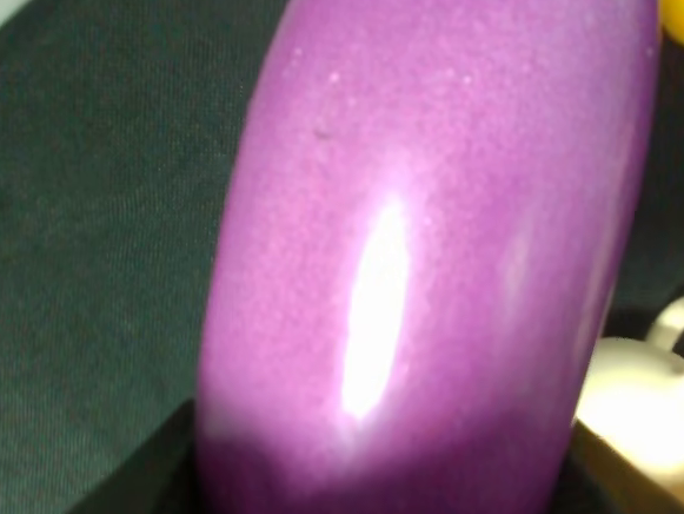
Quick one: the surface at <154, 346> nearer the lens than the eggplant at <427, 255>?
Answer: No
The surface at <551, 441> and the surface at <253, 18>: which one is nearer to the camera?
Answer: surface at <551, 441>
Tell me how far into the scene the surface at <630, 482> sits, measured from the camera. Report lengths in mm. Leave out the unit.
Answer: 80
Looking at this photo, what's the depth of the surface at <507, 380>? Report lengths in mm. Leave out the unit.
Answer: 75
